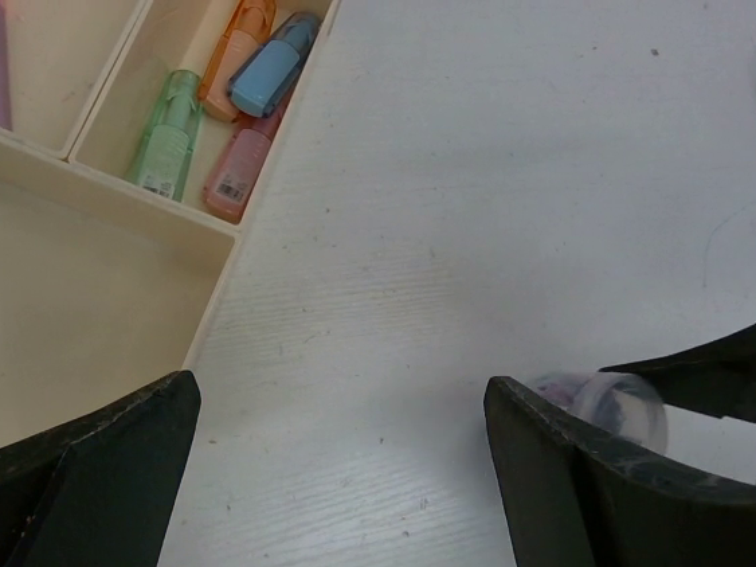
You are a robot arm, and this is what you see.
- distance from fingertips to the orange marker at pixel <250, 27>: 24 cm
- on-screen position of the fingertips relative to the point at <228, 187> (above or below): below
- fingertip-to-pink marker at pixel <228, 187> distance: 17 cm
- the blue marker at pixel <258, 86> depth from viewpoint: 28 cm
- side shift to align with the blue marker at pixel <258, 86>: left by 5 cm
